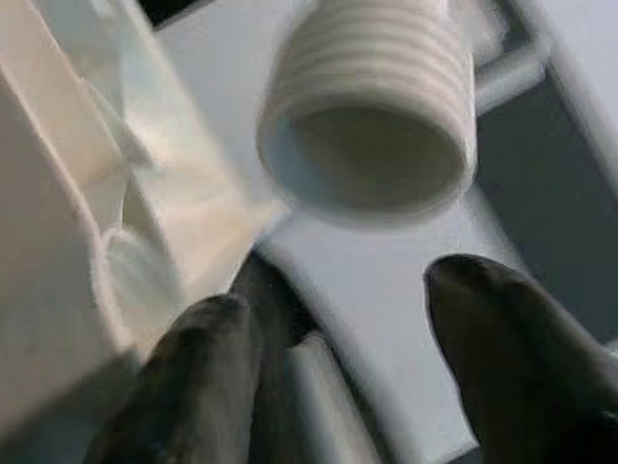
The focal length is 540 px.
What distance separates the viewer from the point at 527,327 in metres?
0.07

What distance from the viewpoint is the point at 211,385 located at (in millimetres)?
70

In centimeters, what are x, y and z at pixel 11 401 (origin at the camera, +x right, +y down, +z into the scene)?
(-5.0, 2.8, 8.8)

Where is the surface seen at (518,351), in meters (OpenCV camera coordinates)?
(0.027, 0.015, 0.070)

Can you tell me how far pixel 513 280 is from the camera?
0.08 meters

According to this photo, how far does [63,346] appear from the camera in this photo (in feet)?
0.29

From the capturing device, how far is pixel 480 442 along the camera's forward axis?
0.08 metres

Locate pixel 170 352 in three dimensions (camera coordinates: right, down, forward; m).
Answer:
(-0.019, 0.016, 0.073)

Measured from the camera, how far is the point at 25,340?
9.2cm

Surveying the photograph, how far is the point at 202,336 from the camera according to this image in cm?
7.6

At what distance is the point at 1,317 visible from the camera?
0.10m

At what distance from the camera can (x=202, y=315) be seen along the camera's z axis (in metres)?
0.08
